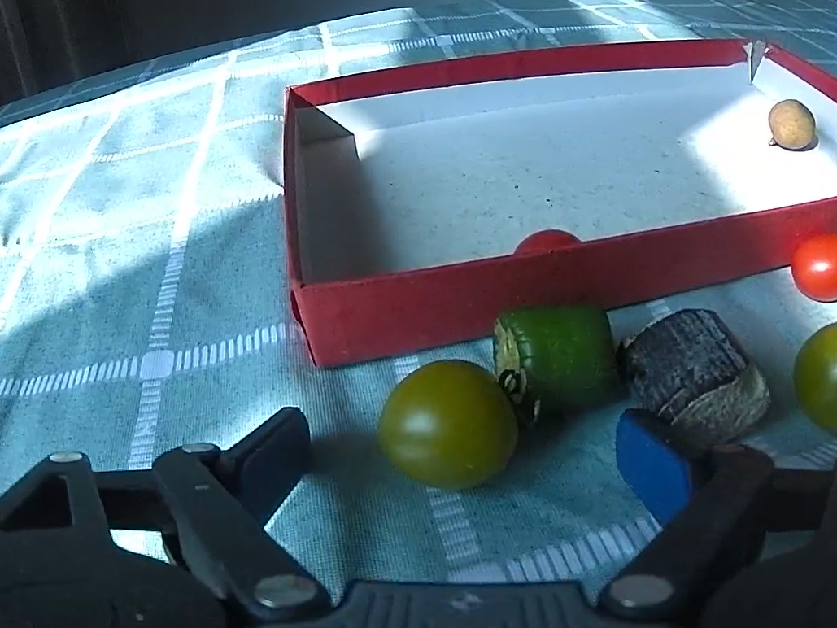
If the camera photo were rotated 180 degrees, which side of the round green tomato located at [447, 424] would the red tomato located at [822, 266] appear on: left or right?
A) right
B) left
B)
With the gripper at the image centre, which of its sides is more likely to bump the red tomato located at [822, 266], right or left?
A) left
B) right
B)
